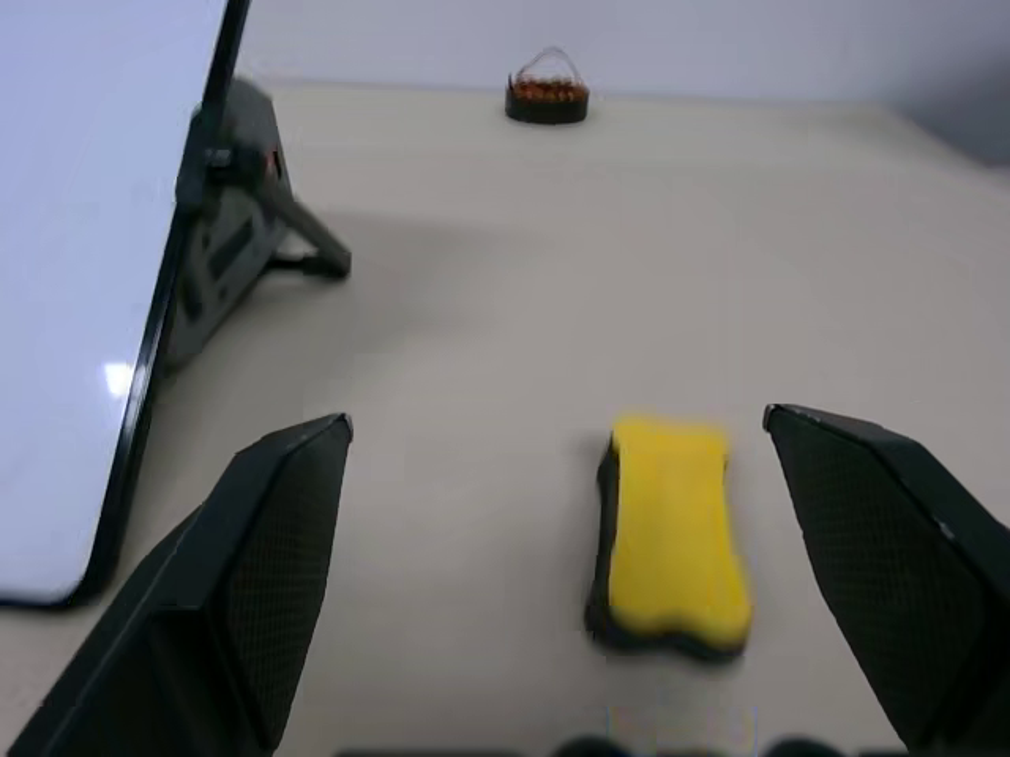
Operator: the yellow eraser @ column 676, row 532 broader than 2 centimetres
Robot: Yes
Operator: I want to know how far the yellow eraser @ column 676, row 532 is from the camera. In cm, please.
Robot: Estimated at 18.2 centimetres.
